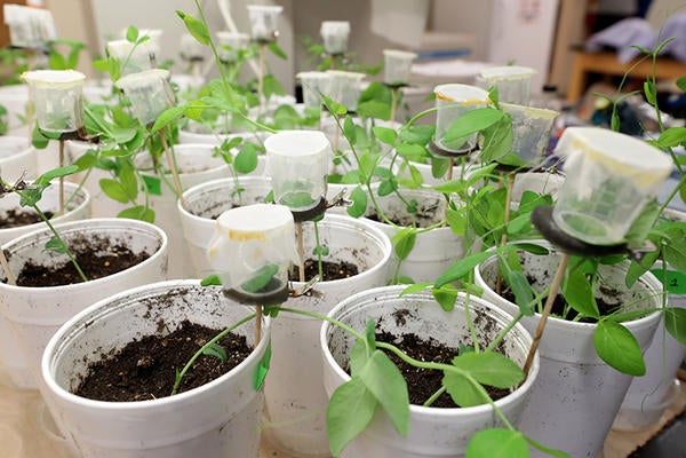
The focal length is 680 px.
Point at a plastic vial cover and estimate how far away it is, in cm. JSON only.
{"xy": [606, 182], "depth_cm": 26.8}
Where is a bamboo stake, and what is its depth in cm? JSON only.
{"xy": [547, 312], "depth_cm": 31.5}
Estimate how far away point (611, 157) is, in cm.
25.9
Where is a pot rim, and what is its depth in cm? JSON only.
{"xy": [102, 314], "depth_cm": 37.9}
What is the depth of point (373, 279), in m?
0.417
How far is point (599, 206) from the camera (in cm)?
27.6
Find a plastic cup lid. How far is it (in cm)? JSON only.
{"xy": [616, 154], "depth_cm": 26.0}
